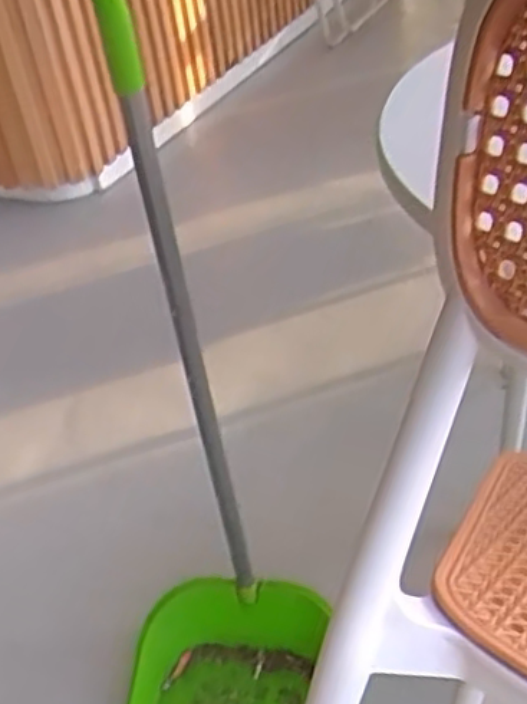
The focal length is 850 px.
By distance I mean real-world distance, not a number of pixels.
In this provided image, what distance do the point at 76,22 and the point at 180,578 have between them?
4.603 ft

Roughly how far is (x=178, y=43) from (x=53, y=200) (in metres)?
0.602

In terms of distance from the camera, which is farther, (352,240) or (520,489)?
(352,240)

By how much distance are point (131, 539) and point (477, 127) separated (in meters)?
0.929

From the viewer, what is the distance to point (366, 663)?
486 millimetres

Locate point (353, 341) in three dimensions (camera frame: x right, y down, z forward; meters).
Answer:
(0.184, -0.020, 1.747)

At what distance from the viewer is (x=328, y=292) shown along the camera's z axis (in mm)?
1818

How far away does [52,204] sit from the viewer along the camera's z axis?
239.9 cm

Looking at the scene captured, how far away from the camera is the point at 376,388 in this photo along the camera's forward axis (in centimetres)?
148.8

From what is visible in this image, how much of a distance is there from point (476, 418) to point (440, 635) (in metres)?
1.017

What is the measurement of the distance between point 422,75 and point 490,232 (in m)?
0.402

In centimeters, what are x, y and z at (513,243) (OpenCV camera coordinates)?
(12.1, -5.2, 42.3)

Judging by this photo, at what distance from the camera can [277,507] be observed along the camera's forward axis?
165.3 centimetres

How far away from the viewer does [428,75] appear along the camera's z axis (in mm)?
786

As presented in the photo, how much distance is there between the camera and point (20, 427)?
1.569 metres

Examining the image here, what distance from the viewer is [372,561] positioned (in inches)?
19.09

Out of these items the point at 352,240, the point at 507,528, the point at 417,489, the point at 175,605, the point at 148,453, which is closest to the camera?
the point at 417,489

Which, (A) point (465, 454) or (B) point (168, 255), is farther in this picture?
(A) point (465, 454)

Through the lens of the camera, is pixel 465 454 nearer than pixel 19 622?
No

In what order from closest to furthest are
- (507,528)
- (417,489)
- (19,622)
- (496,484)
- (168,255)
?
(417,489), (507,528), (496,484), (168,255), (19,622)

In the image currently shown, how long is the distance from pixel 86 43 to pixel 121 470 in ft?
3.557

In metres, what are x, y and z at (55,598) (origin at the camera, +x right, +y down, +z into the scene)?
(-0.295, 0.350, 1.182)

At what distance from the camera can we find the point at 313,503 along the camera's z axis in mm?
1629
